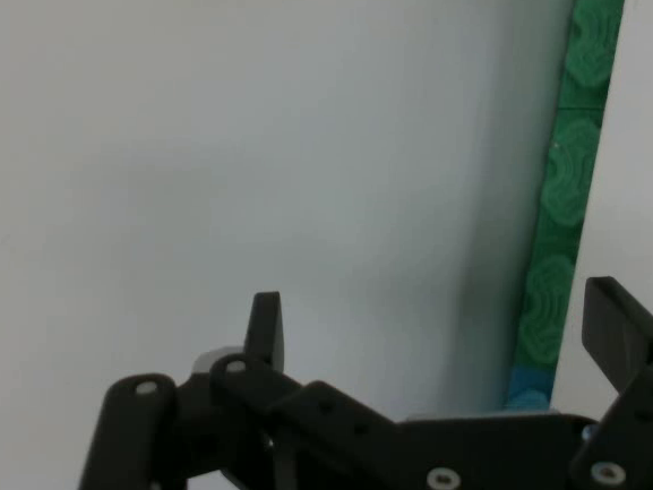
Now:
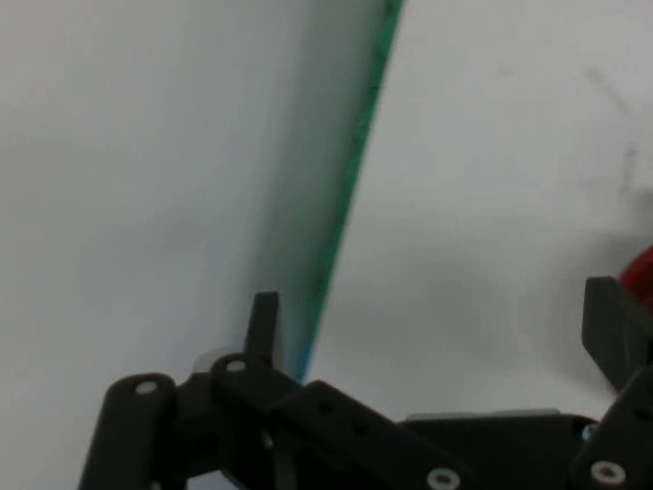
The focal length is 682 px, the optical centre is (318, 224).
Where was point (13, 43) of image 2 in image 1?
[274, 121]
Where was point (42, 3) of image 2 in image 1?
[294, 83]
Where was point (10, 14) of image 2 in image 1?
[271, 96]
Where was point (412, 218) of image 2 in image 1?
[647, 247]
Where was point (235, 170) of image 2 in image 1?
[444, 204]
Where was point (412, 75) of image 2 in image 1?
[635, 105]
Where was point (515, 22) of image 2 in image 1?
out of view
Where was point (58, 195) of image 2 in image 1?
[308, 246]
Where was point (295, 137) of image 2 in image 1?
[494, 165]
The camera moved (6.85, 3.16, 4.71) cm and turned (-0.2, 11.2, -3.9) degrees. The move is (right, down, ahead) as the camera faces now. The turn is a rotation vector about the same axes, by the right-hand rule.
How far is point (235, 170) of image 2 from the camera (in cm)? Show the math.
In image 1: (444, 204)
Lens distortion: small
Without the rotation = (444, 204) rotated by (0.2, -11.2, 3.9) degrees = (311, 206)
Disparity in x = 311 - 235 = 76 px
Pixels from centre = 311 - 318 = -7 px
Depth = (focal length * move right - pixels from centre * move ahead) / disparity = (682 * 6.85 - (-7) * 4.71) / 76 = (4671.7 - (-32.97)) / 76 = 4704.67 / 76 = 61.9 cm
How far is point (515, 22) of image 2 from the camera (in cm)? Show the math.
In image 1: out of view, so can't triangulate
Depth by eye ~ 47.7 cm
